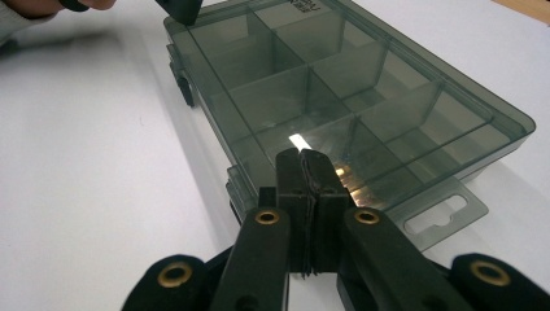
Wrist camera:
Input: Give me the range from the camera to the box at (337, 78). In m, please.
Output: 0.19 m
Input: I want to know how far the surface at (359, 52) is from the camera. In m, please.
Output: 0.18 m
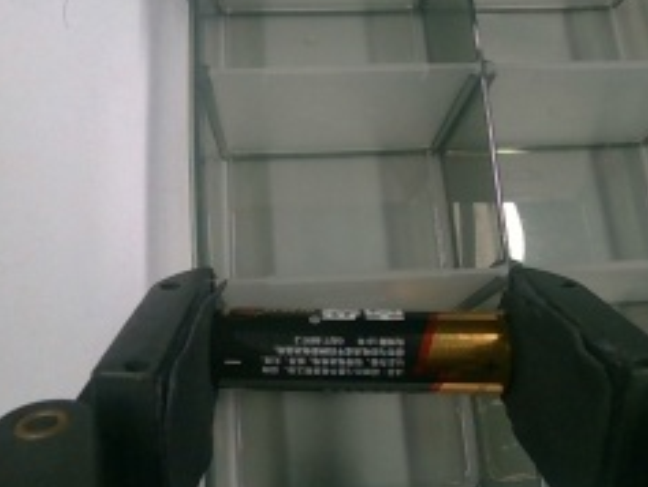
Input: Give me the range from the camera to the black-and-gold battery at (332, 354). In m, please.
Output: 0.08 m
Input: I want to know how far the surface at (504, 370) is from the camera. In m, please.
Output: 0.08 m
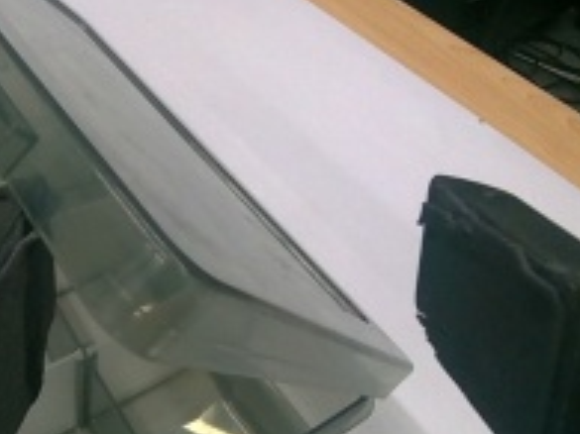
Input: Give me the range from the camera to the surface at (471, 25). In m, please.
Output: 1.58 m
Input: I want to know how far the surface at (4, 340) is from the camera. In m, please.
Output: 0.07 m
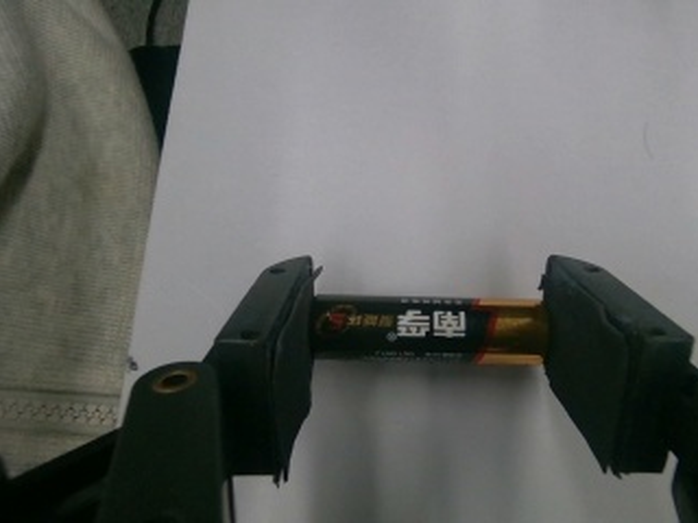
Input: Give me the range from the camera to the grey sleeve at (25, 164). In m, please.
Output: 0.16 m
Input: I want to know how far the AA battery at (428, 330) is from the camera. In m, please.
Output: 0.10 m
